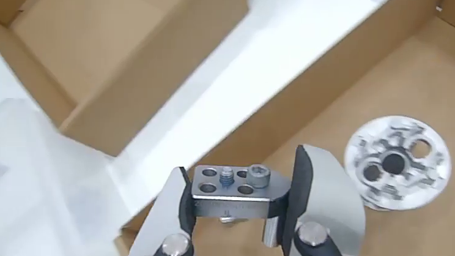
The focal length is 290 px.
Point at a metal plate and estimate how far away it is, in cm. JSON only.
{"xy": [398, 162], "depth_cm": 17.1}
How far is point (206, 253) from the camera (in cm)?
24.2
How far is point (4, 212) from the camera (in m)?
0.317
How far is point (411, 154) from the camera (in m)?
0.173
